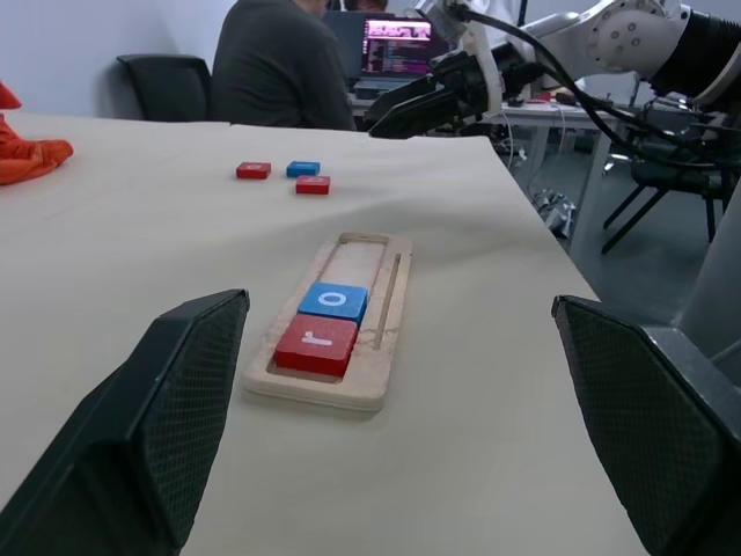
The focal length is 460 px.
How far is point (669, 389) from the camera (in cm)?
6.5
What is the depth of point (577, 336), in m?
0.093
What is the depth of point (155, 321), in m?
0.076
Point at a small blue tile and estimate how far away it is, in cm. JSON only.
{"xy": [328, 300], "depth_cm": 23.0}
